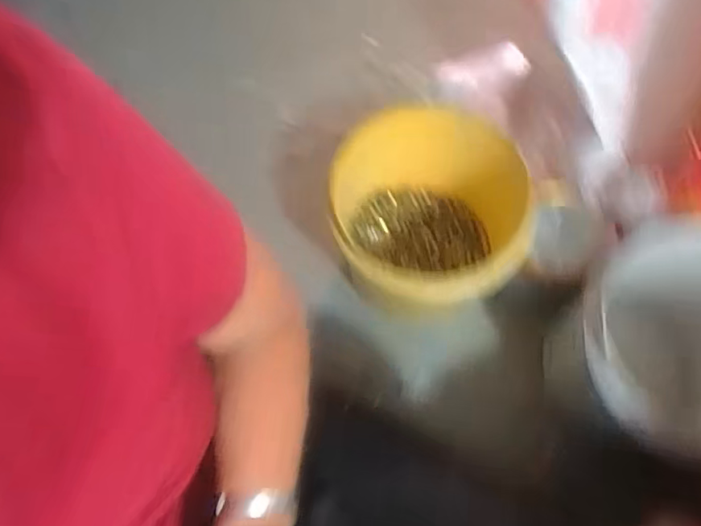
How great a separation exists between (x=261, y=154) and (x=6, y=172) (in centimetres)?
93.6

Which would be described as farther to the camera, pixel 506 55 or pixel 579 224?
pixel 506 55

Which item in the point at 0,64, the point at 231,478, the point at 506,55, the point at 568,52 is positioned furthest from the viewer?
the point at 506,55

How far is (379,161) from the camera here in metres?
0.846

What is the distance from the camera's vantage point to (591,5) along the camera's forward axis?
2.317 ft

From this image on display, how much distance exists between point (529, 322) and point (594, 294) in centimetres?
18.9

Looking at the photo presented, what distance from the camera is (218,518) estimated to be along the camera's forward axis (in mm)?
330

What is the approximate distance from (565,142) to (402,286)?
396 millimetres

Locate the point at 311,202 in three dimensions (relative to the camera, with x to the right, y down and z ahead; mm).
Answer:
(-79, -122, 1075)

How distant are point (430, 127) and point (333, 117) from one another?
0.352m

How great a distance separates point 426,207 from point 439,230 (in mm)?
47

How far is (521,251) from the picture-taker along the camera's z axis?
2.253 ft

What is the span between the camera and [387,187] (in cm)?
89.4

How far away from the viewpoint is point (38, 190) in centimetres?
19.3

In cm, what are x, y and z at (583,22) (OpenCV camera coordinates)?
(30.6, -31.7, 70.8)

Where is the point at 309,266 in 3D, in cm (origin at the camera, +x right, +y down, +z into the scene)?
(-6.9, 0.6, 90.4)

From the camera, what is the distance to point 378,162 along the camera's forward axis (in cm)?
85.0

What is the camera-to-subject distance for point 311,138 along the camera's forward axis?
108.2cm

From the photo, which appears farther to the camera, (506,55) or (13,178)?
(506,55)

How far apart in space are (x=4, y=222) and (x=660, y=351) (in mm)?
807

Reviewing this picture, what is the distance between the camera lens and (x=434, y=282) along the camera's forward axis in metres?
0.677

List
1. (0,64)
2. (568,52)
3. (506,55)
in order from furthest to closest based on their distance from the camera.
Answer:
(506,55)
(568,52)
(0,64)

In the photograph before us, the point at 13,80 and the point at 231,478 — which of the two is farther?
the point at 231,478
